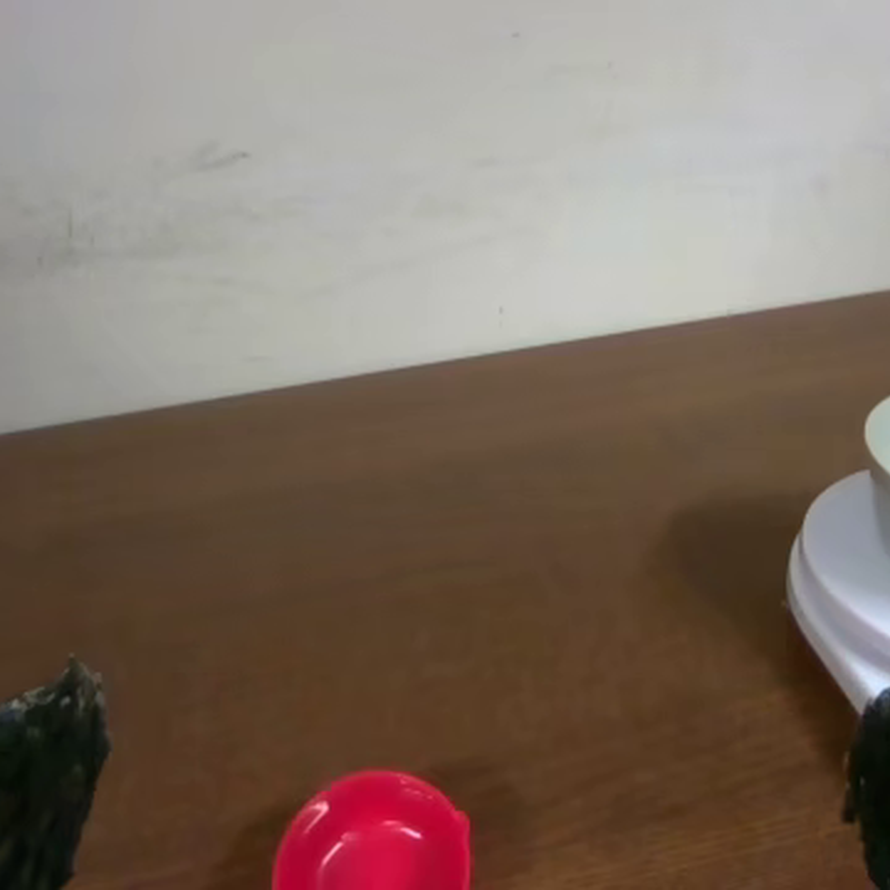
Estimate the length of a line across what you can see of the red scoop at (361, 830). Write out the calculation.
Physical size ~ 5.6 cm
Endpoints: (288, 830), (468, 830)
Size in pixels = 468 - 288 = 180 px
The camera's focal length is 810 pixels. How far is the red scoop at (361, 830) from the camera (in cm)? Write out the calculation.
Depth = focal length * physical size / size in pixels = 810 * 5.6 / 180 = 25.2 cm
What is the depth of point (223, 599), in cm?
39.9
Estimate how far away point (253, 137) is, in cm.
53.7
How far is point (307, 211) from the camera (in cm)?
56.5
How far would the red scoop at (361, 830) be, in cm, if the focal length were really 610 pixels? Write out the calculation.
Depth = focal length * physical size / size in pixels = 610 * 5.6 / 180 = 19.0 cm
